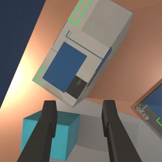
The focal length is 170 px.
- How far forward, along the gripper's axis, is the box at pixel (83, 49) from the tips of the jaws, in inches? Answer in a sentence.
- In the gripper's forward direction, the gap from the tips to the box at pixel (83, 49) measures 3.3 inches.
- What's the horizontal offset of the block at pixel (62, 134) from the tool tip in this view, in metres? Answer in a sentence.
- The TCP must translate sideways to align with the block at pixel (62, 134), by 0.025 metres to the left.
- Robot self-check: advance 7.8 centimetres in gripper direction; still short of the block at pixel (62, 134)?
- Nope
